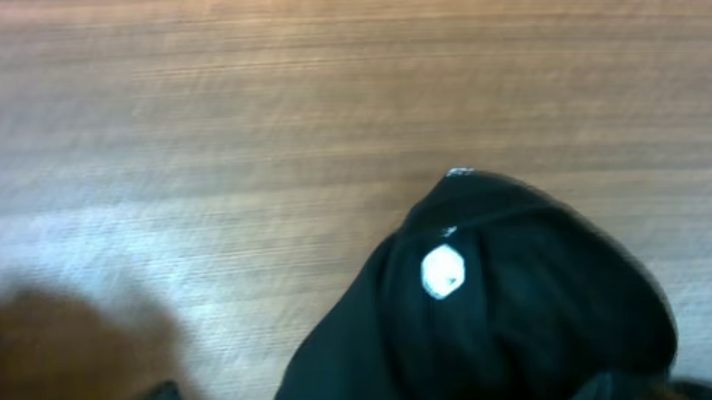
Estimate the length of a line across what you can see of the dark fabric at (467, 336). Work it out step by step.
True span ≈ 16.0 cm
Endpoints: (308, 336), (675, 336)
Span in pixels = 675 - 308 = 367 px
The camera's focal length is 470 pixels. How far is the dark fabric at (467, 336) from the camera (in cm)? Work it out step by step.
Depth = focal length × true span / span in pixels = 470 × 16.0 / 367 = 20.5 cm
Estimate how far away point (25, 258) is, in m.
0.198
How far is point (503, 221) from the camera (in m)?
0.205
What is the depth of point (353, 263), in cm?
20.6
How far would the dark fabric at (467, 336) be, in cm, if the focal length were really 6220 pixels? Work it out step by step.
Depth = focal length × true span / span in pixels = 6220 × 16.0 / 367 = 271.2 cm
